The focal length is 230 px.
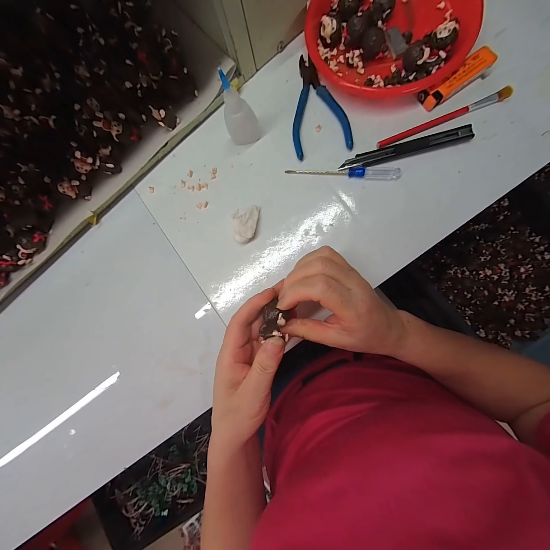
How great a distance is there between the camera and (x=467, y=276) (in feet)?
2.134

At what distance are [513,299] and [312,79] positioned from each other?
763mm

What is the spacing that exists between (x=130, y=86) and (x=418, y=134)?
0.329m

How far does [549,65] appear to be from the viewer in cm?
25.6

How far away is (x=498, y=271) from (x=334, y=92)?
2.191ft

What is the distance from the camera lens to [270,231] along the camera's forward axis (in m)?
0.281

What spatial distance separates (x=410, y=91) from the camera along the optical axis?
0.260 m

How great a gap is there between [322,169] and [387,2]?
185mm

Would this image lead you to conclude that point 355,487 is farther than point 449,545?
Yes

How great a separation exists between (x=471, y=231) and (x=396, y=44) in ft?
1.963

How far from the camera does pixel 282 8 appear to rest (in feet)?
0.831

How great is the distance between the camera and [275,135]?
11.26 inches

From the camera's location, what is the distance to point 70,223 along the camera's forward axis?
299mm

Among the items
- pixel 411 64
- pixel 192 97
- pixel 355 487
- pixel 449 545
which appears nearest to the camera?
pixel 449 545

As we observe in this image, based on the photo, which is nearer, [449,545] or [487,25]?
[449,545]

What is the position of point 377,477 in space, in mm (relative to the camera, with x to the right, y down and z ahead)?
(75, 149, 172)

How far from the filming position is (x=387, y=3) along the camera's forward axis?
25.5cm

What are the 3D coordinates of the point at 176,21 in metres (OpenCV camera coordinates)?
(-0.116, -0.298, 0.275)

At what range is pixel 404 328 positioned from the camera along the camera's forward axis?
0.752 ft

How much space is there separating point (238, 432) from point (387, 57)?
42.4 centimetres

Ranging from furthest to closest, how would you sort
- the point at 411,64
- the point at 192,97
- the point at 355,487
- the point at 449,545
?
the point at 192,97, the point at 411,64, the point at 355,487, the point at 449,545

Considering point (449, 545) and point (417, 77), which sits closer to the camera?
point (449, 545)

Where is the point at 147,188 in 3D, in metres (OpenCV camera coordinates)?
(-0.163, -0.111, 0.301)
